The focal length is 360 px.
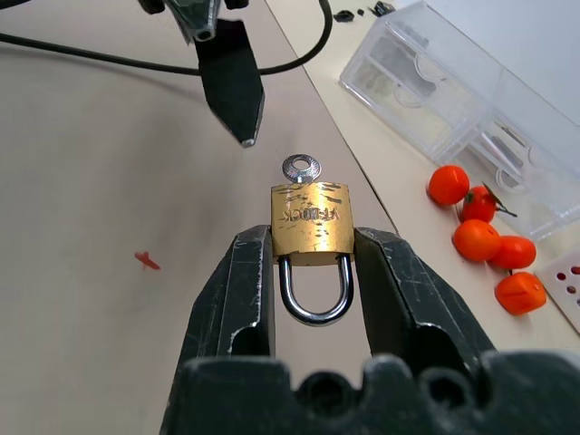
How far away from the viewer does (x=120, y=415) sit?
0.158 metres

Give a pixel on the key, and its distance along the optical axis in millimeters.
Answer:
(299, 168), 120 millimeters

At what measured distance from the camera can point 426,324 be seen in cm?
6.3

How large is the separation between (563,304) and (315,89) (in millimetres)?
355

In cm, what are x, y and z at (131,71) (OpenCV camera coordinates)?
(-12.6, -12.0, 28.9)

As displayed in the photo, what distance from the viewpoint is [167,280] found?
20.5cm

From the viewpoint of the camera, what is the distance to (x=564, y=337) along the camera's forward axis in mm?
358

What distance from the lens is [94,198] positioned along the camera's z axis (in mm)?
212

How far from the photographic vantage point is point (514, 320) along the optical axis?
337mm

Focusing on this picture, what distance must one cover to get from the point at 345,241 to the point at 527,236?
0.416m

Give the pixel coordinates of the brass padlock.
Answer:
(311, 225)

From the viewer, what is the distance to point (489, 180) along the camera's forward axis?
1.342 feet

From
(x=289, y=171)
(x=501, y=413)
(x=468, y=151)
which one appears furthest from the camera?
(x=468, y=151)

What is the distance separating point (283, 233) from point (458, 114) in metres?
0.365

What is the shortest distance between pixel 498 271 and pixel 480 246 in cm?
5.2

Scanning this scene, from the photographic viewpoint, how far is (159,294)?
0.650 feet

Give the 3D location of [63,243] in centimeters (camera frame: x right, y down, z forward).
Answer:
(-11.9, 1.3, 18.9)

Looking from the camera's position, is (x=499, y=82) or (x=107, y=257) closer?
(x=107, y=257)

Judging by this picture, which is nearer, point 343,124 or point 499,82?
point 343,124
